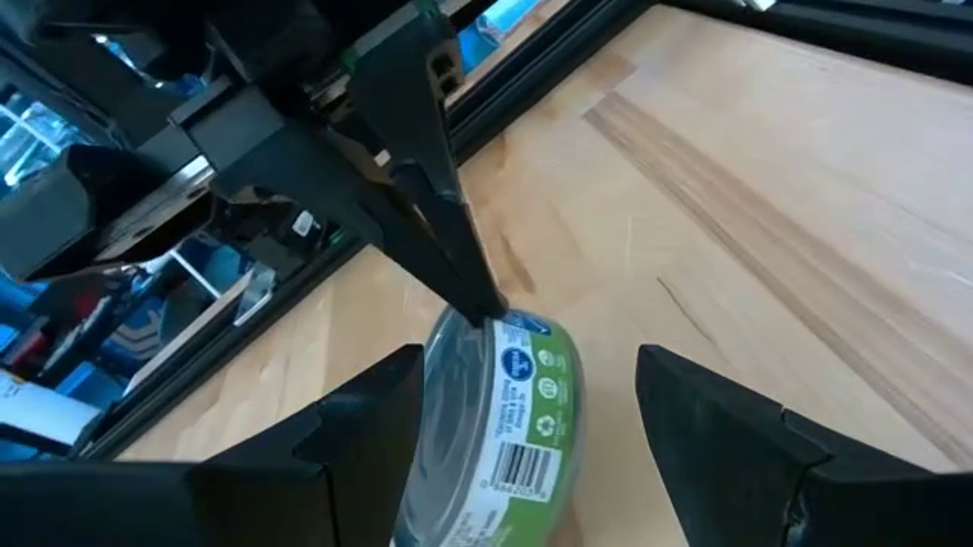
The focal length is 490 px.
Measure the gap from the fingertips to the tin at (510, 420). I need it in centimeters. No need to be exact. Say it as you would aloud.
Three centimetres
